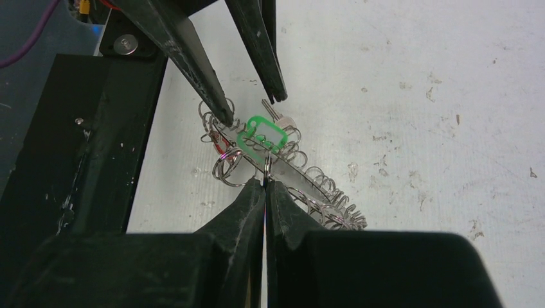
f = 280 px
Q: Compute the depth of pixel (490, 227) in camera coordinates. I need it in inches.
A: about 10.9 inches
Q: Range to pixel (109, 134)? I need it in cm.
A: about 30.9 centimeters
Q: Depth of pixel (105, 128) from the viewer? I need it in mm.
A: about 311 millimeters
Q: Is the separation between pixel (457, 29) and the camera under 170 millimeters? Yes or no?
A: no
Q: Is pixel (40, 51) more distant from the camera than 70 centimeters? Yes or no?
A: no
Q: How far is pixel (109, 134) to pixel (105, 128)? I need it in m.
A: about 0.009 meters
